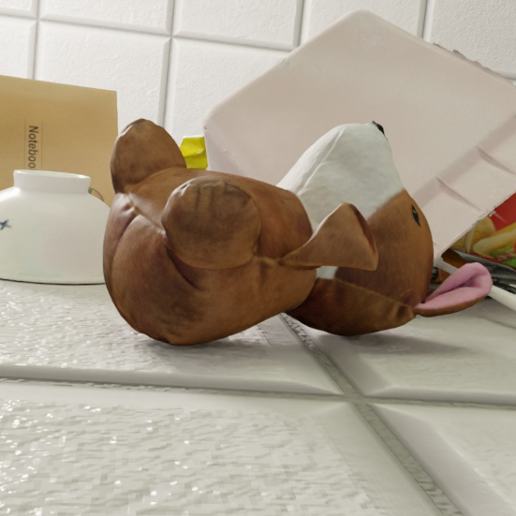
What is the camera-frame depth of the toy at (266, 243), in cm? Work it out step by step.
Edge pixels: (113, 189), (489, 292)
Physical span parallel to the image plane: about 20.1 cm
Span in the image = sqrt((489 - 113)^2 + (292 - 189)^2) = 390 px
Focal length: about 860 px
Depth = focal length * physical span / span in the image = 860 * 20.1 / 390 = 44.3 cm
